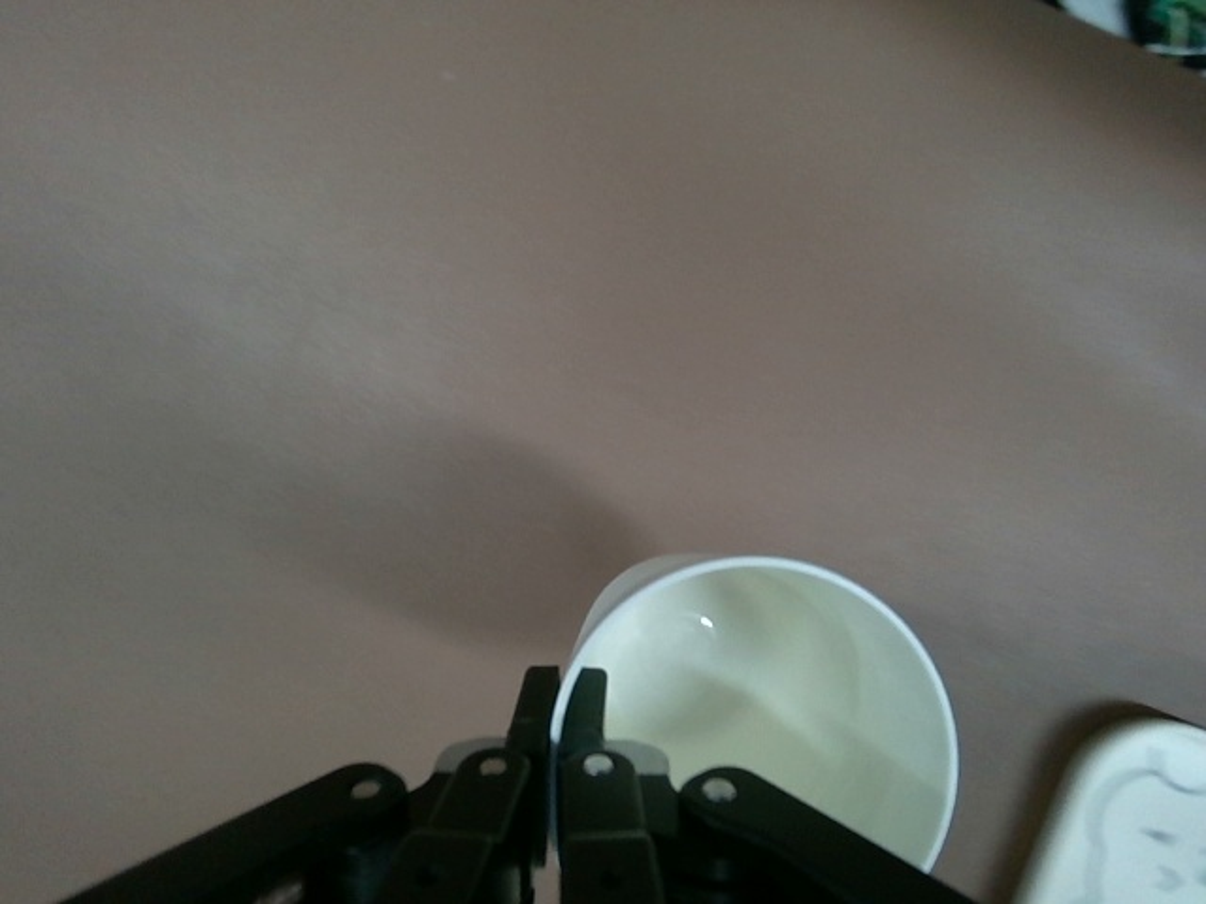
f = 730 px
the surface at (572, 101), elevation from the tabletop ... 0 millimeters
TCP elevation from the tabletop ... 105 millimeters
